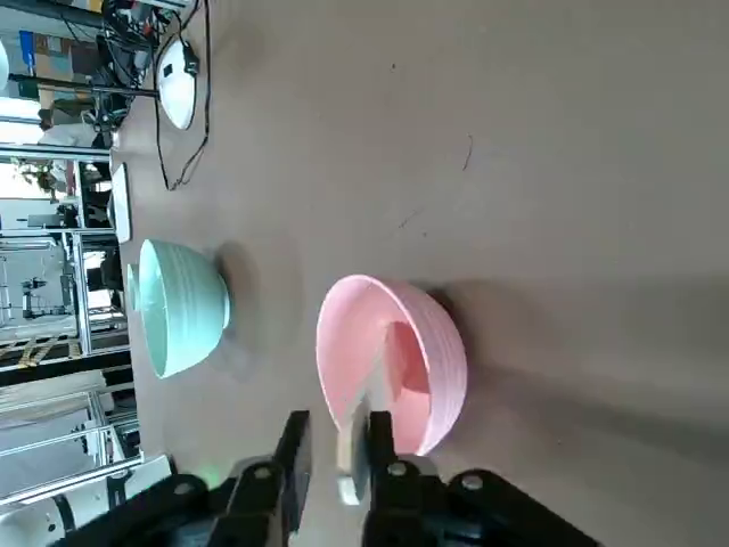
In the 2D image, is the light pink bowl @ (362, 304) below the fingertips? No.
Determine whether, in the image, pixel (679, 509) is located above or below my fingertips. Pixel (679, 509) appears below the fingertips in the image.
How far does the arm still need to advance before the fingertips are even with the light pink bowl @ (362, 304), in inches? Looking down the gripper's axis, the fingertips are behind the light pink bowl @ (362, 304) by 6.0 in.
